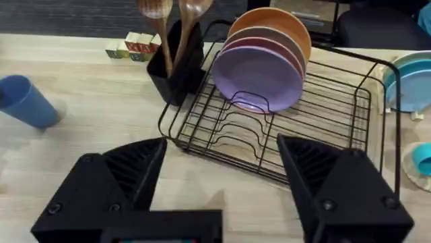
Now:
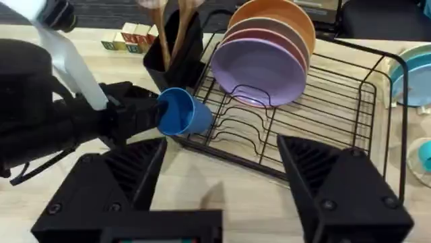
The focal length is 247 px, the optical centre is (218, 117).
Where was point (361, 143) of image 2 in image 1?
[357, 147]
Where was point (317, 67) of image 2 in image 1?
[314, 74]
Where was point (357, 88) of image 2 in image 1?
[352, 94]
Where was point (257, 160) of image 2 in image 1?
[257, 164]
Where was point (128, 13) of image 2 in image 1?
[131, 24]
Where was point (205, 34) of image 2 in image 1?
[205, 43]
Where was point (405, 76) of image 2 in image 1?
[398, 82]
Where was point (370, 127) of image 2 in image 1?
[365, 131]
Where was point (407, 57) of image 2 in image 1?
[399, 64]
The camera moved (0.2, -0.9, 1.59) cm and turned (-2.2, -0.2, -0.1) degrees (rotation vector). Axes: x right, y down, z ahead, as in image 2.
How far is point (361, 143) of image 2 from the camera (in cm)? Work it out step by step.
Match in image 1: (357, 147)
Lens distortion: small
With the camera's turn undone = (357, 147) rotated by (2.2, 0.2, 0.1) degrees = (358, 138)
Shift in y = 138 - 143 = -5 px, too small to triangulate
Estimated depth ≈ 49.4 cm
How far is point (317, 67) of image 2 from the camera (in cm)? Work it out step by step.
Match in image 1: (314, 74)
Lens distortion: small
With the camera's turn undone = (314, 74) rotated by (2.2, 0.2, 0.1) degrees = (316, 64)
Shift in y = 64 - 67 = -3 px, too small to triangulate
Estimated depth ≈ 57.4 cm
